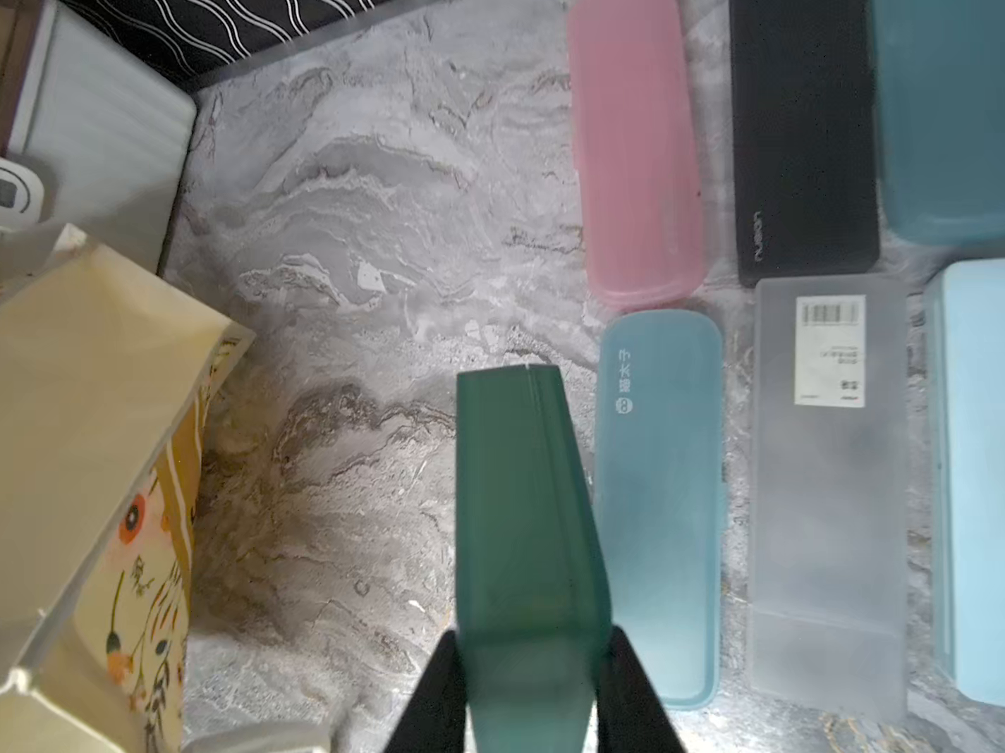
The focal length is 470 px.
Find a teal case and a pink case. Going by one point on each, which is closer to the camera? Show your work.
Teal case: at (659, 501), depth ≈ 28.4 cm
Pink case: at (637, 142), depth ≈ 32.0 cm
Compare the depths: 28.4 < 32.0
Answer: teal case
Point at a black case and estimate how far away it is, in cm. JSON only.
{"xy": [800, 120], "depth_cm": 27.7}
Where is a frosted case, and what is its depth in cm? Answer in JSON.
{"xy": [828, 487], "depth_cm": 24.6}
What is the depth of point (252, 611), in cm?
40.4
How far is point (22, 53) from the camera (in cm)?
40.8
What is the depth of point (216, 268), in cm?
46.2
